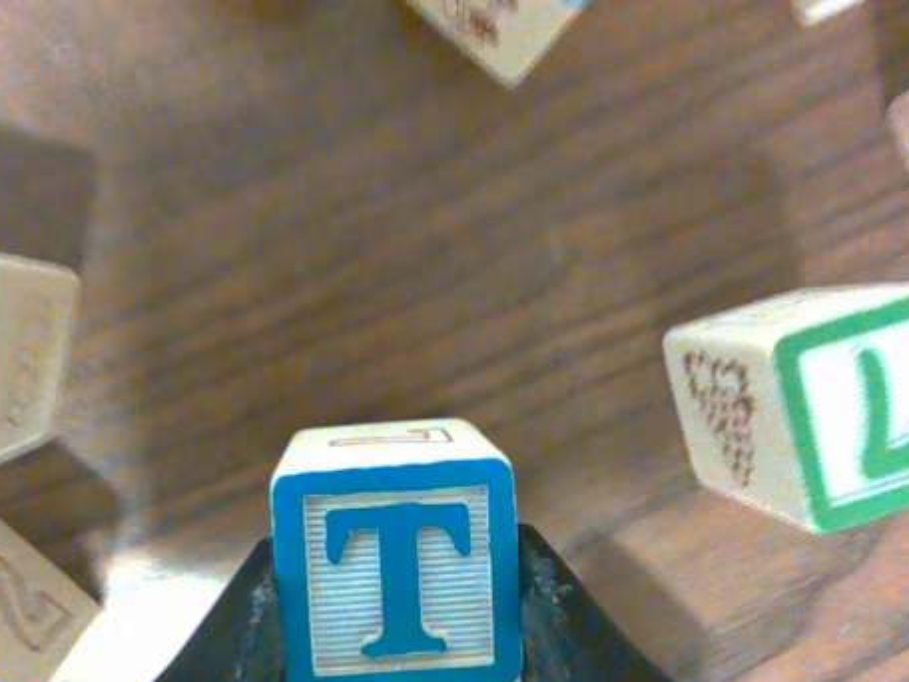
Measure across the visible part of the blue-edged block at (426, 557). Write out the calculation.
Actual span ~ 3.0 cm
Edges: (278, 569), (516, 551)
Span in pixels = sqrt((516 - 278)**2 + (569 - 551)**2) = 239 px
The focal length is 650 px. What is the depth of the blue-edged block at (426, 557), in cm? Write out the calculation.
Depth = focal length * actual span / span in pixels = 650 * 3.0 / 239 = 8.2 cm
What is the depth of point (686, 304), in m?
0.119
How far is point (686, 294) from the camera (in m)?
0.119
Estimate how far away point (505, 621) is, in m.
0.080
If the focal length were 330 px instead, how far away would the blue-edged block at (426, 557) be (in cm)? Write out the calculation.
Depth = focal length * actual span / span in pixels = 330 * 3.0 / 239 = 4.1 cm
